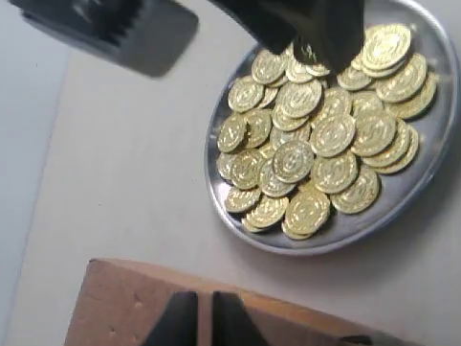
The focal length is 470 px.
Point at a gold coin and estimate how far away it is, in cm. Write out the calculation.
Position in the image: (360, 196)
Edge pixels: (340, 211), (376, 175)
Size in pixels = √((376 − 340)² + (211 − 175)²) = 51 px
Actual size ≈ 3.2 cm
Distance = focal length × actual size / size in pixels = 470 × 3.2 / 51 = 29.5 cm
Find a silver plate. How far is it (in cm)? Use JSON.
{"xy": [344, 229], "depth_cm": 31.0}
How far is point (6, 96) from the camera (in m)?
0.634
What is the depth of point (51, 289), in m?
0.555
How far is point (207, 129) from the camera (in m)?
0.446
